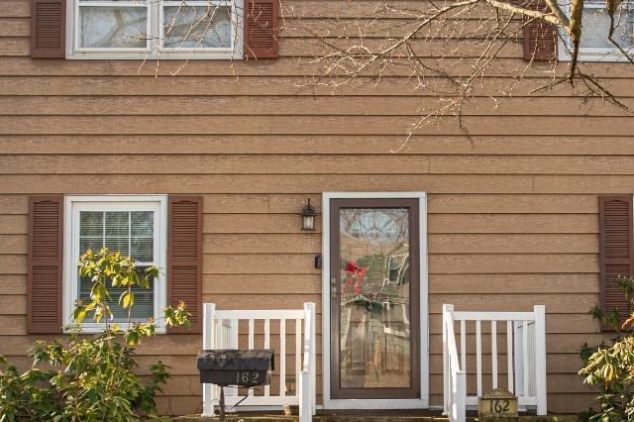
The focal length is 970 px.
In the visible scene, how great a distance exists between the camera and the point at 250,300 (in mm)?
9247

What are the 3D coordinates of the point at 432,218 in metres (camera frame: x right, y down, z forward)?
(1.10, 0.07, 9.17)

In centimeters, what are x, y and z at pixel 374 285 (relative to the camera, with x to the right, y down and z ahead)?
(56, 71, 923)

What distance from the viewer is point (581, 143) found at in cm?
919

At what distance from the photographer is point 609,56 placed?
30.8 ft

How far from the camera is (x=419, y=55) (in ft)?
30.7

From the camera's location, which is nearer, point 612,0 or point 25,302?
point 612,0

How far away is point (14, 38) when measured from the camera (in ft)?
31.9

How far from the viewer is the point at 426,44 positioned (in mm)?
9396

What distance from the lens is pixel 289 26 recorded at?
31.2 feet

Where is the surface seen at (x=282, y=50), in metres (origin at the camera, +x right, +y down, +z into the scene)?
(-0.32, -1.55, 9.49)

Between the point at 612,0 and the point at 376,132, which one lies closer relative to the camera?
the point at 612,0

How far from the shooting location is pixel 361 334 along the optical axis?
921 centimetres

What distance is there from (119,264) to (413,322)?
8.95 feet

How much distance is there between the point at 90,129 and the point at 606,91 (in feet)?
16.0

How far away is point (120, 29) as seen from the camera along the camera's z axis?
9.78 metres

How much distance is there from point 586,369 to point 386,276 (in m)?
2.13

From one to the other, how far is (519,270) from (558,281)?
381 mm

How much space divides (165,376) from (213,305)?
78cm

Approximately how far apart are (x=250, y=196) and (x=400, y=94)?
68.5 inches

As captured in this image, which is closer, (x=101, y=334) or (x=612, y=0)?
(x=612, y=0)
